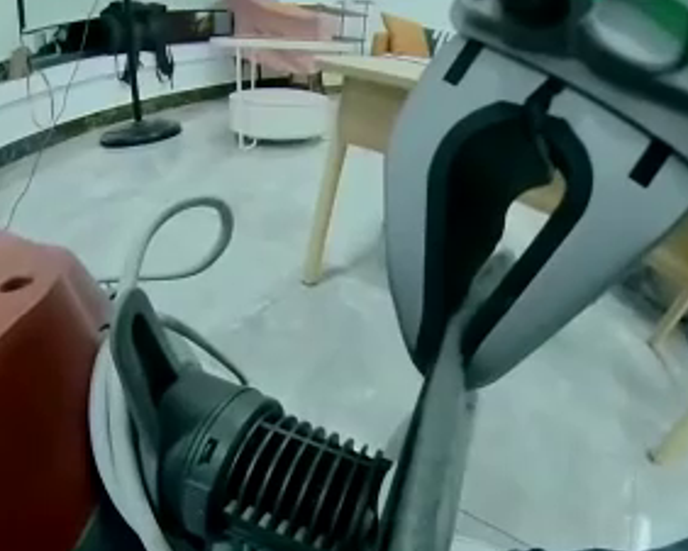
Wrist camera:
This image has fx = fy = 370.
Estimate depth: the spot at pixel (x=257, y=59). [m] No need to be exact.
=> 2.38 metres
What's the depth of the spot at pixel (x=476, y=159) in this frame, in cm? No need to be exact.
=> 13 centimetres
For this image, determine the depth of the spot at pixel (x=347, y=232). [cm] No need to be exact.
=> 111 centimetres
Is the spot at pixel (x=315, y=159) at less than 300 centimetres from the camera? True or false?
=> true
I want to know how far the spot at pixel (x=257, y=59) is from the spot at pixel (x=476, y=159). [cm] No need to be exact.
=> 271 centimetres
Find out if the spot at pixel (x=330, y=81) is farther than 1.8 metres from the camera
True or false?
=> true
